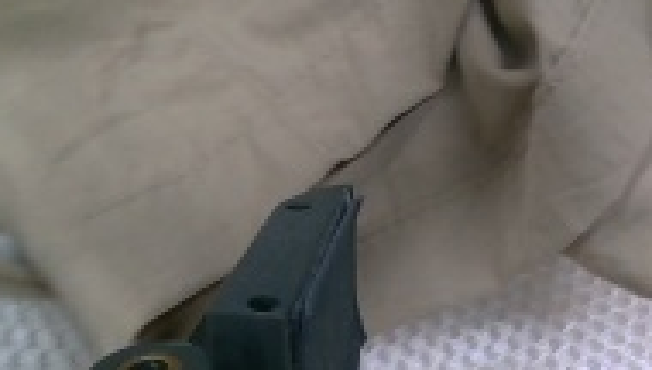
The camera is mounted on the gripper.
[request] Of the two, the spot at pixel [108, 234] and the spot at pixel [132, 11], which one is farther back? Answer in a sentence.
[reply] Looking at the spot at pixel [108, 234] and the spot at pixel [132, 11], the one further back is the spot at pixel [132, 11].
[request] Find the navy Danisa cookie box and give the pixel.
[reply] I can't find the navy Danisa cookie box in this picture.
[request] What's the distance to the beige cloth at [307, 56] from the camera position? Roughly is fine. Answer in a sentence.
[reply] The camera is separated from the beige cloth at [307, 56] by 137 millimeters.
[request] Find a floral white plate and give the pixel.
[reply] This photo doesn't show any floral white plate.
